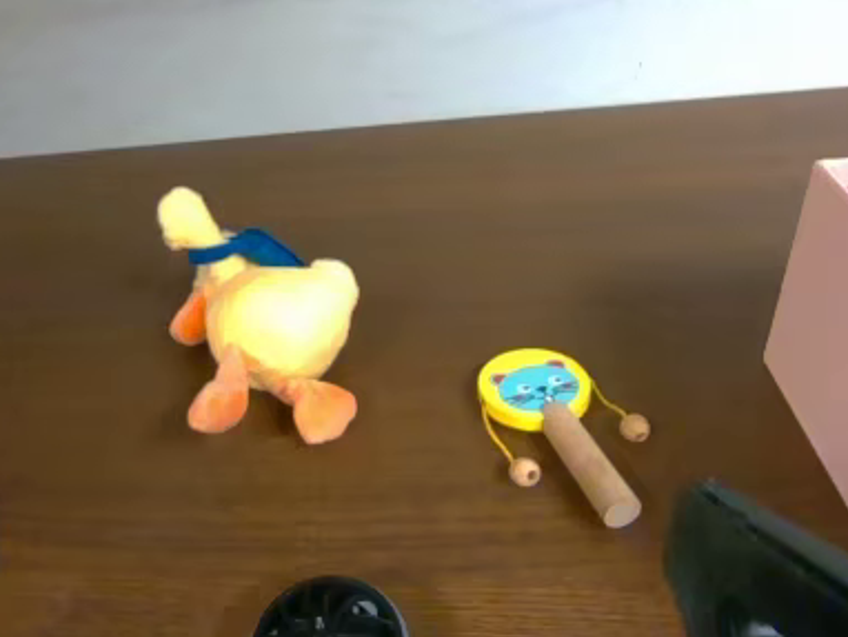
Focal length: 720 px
- remaining gripper advance to the yellow plush duck?
- 22.2 centimetres
- For alignment with the yellow plush duck, is a rightward move of the end effector required? Answer yes or no.
- no
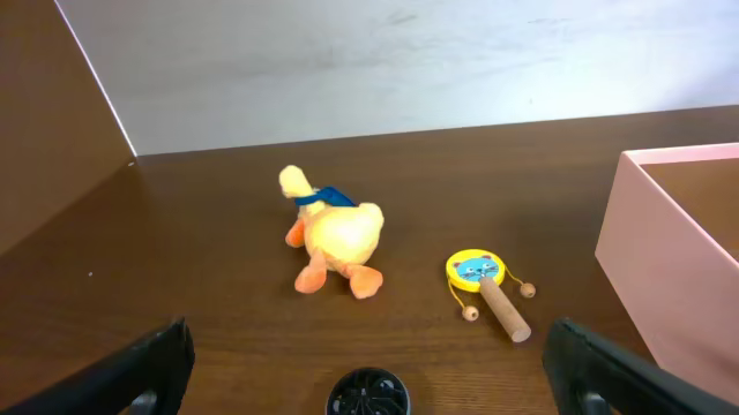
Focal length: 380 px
- remaining gripper advance to the yellow plush duck?
- 22.2 centimetres
- For alignment with the box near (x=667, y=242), is a rightward move of the end effector required? Answer yes or no.
- yes
